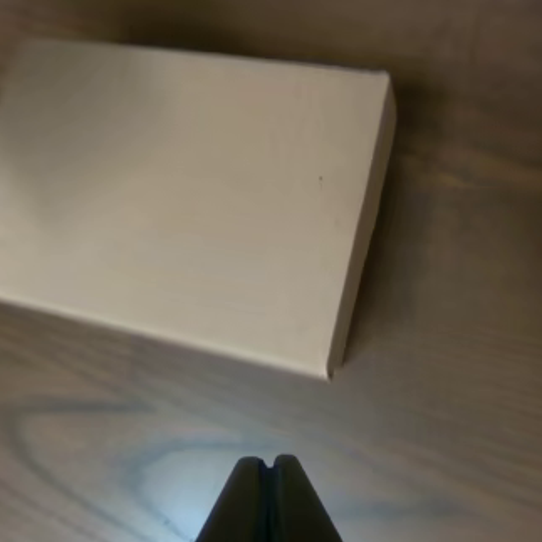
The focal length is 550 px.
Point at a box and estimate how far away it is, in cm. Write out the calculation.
Pixel: (170, 215)
Edge pixels: (138, 332), (205, 53)
Apparent size = √((205 - 138)² + (332 - 53)²) = 287 px
Real size ≈ 13.5 cm
Depth = focal length · real size / apparent size = 550 · 13.5 / 287 = 25.9 cm
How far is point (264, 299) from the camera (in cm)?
23.5
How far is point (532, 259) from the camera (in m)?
0.312
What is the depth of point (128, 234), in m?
0.252
